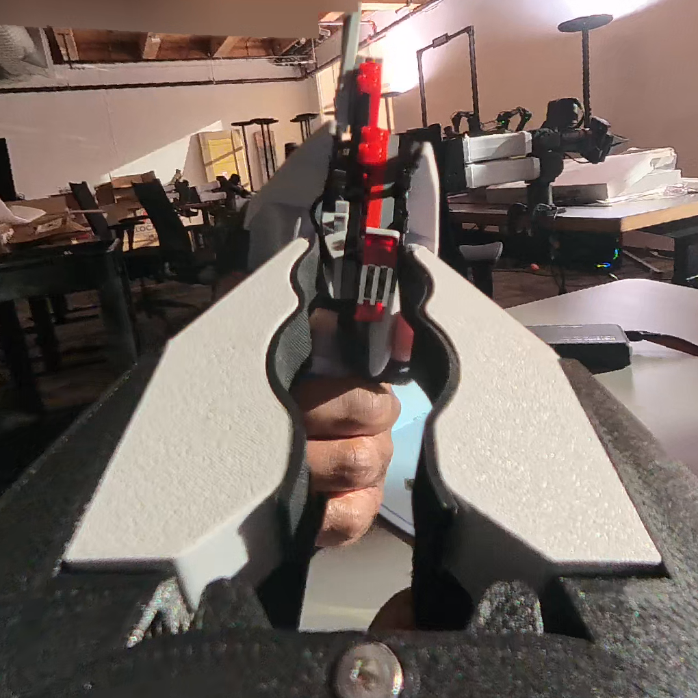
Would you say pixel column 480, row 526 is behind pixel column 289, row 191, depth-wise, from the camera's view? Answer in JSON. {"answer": false}
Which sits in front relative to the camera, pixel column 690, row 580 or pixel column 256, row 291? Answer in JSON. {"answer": "pixel column 690, row 580"}
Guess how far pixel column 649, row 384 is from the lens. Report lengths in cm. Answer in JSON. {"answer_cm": 43.2}
